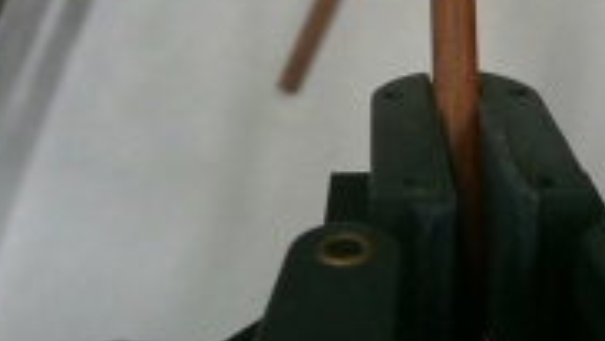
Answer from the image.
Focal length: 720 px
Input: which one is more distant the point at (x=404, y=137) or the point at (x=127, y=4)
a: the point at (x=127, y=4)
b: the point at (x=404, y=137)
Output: a
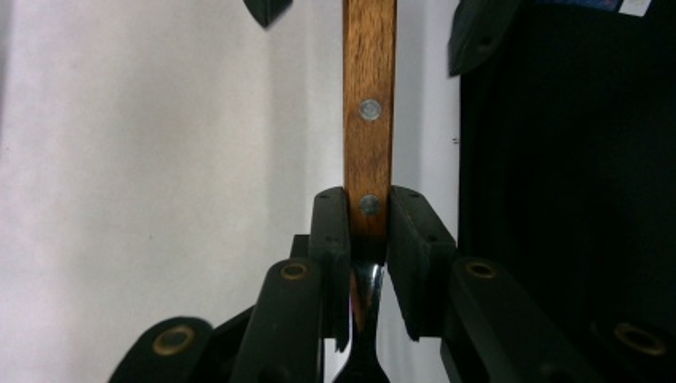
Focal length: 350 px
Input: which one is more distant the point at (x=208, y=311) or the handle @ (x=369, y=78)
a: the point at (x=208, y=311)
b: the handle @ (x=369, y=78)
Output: a
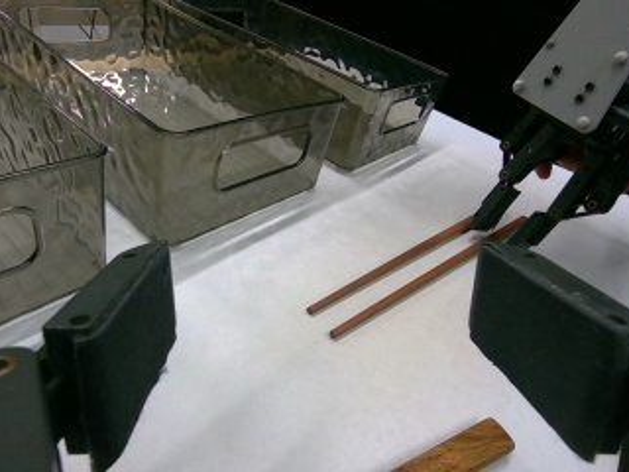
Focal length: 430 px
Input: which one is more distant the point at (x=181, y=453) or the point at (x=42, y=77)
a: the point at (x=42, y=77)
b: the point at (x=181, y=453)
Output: a
